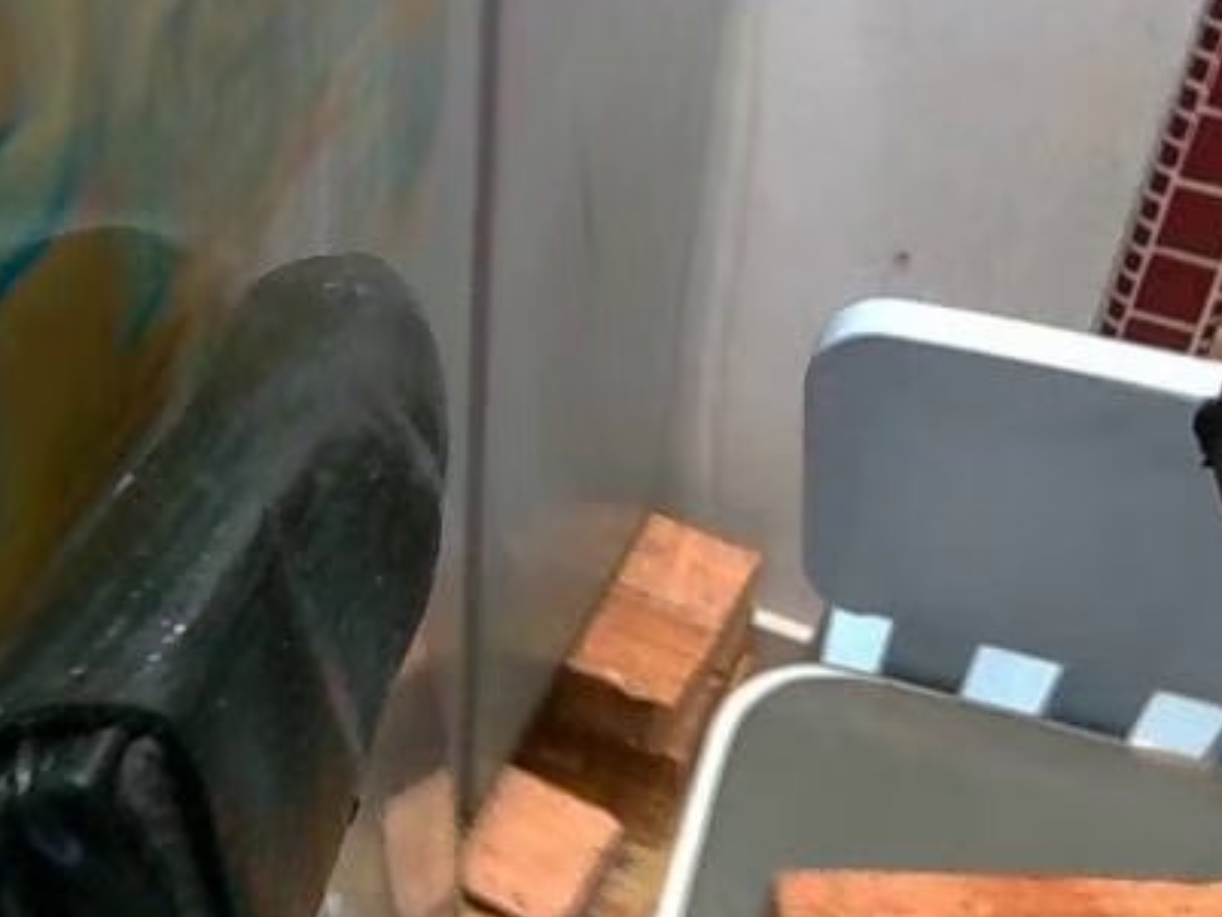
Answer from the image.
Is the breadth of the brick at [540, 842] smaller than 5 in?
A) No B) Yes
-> B
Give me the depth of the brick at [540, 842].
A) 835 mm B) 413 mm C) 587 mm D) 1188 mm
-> A
